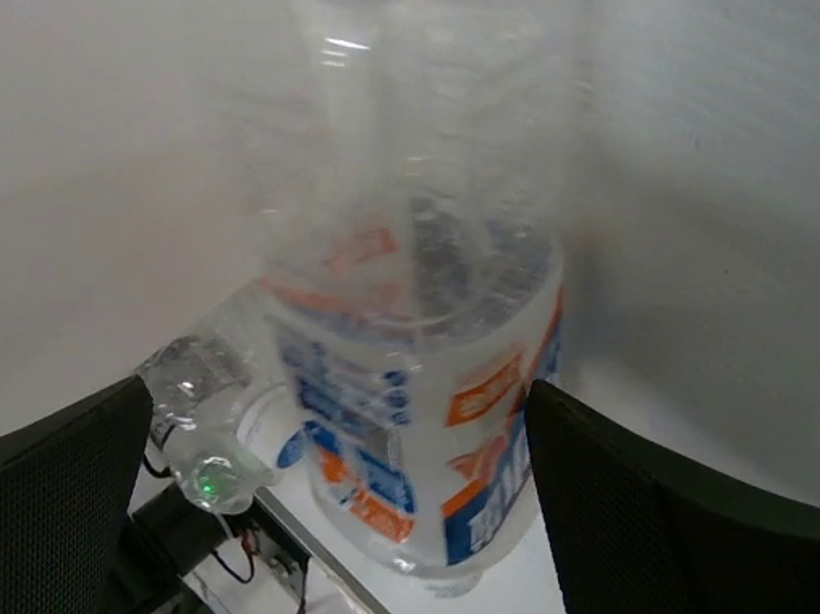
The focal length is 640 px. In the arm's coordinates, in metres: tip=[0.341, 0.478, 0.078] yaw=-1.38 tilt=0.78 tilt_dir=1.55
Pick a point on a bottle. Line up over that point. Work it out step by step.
Bottle: at (413, 404)
Spot straight below the gripper: (337, 385)
Offset right in the picture ≈ 0.024 m
Offset up in the picture ≈ 0.015 m (measured parallel to the ground, though from here the point appears below the landing spot)
Picture right, in the arm's axes = (cos(yaw), sin(yaw)) = (cos(-1.38), sin(-1.38)) = (0.190, -0.982)
Picture up, in the arm's axes = (-sin(yaw), cos(yaw)) = (0.982, 0.190)
Move = offset right × picture right + offset up × picture up = 0.024 × (0.190, -0.982) + 0.015 × (0.982, 0.190) = (0.019, -0.021) m
Goal = tip + move = (0.341, 0.478) + (0.019, -0.021) = (0.360, 0.457) m
Length of the move = √(0.019² + (-0.021)²) = 0.028 m
Lined up before moving (within 0.02 m)? 0.028 ≥ 0.02, so no
